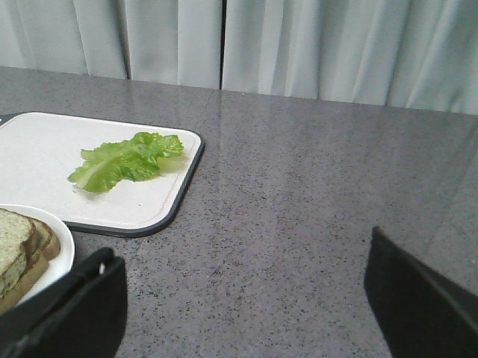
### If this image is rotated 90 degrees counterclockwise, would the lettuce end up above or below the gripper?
below

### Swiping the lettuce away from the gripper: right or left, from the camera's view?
left

